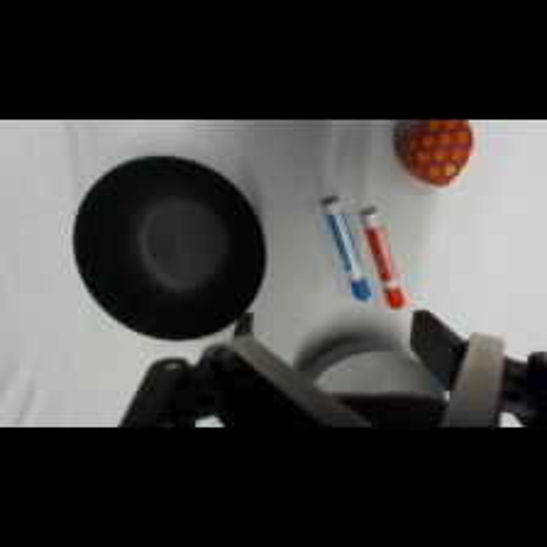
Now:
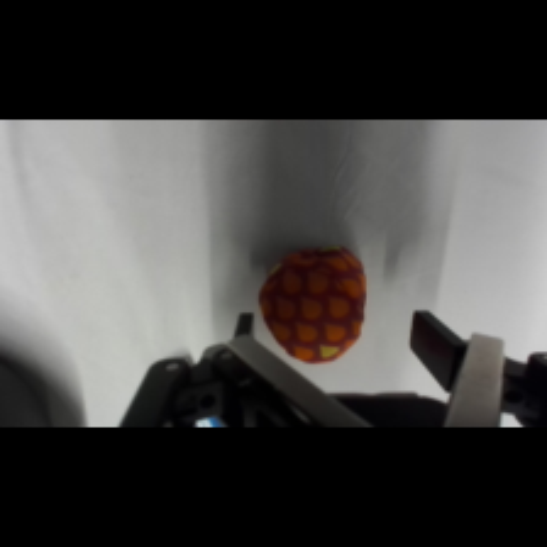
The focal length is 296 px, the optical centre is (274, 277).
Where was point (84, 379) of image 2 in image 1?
[265, 211]
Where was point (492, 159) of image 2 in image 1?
out of view
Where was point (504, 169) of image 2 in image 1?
out of view
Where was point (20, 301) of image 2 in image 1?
[233, 153]
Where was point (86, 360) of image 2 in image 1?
[269, 197]
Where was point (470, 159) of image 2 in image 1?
out of view
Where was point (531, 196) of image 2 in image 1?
out of view
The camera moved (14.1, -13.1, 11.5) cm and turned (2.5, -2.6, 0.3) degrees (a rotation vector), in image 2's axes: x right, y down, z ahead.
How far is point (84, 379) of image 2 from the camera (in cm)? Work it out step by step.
In image 1: (265, 211)
Lens distortion: small
Corrected for the turn = (265, 211) rotated by (-2.5, 2.6, -0.3) degrees = (278, 224)
Parallax in x = 278 - 84 = 194 px
Pixels from centre = 278 - 274 = 4 px
Depth = (focal length · move right - pixels from centre · move ahead) / parallax = (296 · 14.1 - 4 · 11.5) / 194 = (4173.6 - 46) / 194 = 4127.6 / 194 = 21.3 cm
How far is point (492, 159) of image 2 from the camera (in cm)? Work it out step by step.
In image 1: out of view, so can't triangulate
Depth by eye ≈ 17.9 cm
